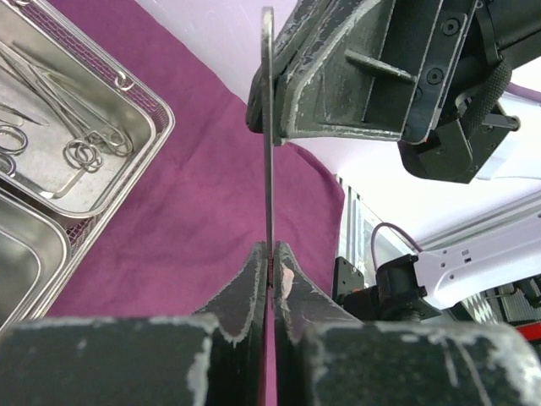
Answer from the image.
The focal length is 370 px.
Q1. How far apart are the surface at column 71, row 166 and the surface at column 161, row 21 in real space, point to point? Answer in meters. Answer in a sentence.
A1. The surface at column 161, row 21 lies at a distance from the surface at column 71, row 166 of about 0.346 m.

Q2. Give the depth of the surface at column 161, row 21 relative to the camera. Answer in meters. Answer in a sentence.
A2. The distance from the camera to the surface at column 161, row 21 is 0.590 m.

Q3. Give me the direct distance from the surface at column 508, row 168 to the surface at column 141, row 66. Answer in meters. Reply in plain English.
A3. Straight-line distance, the surface at column 508, row 168 to the surface at column 141, row 66: 0.453 m.

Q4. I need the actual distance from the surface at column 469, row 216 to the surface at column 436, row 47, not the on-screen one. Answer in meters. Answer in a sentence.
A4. The vector from the surface at column 469, row 216 to the surface at column 436, row 47 has a length of 0.761 m.

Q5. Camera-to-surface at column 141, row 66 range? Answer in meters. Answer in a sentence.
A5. From the look of it, the surface at column 141, row 66 is 0.501 m from the camera.

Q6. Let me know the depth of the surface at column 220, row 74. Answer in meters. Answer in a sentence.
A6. The depth of the surface at column 220, row 74 is 0.641 m.

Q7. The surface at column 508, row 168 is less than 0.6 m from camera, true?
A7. yes

